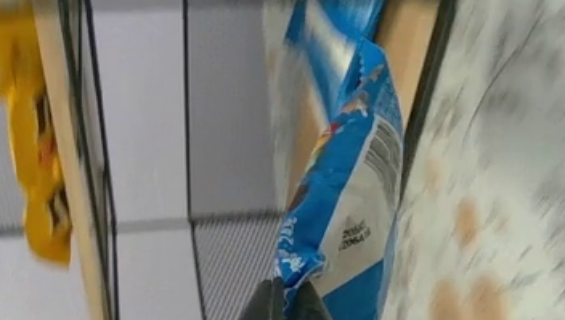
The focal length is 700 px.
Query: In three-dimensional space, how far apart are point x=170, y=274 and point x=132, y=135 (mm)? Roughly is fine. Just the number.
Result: 147
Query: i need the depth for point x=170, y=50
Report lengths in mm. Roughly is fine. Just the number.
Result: 714
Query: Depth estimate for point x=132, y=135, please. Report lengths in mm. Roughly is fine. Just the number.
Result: 707
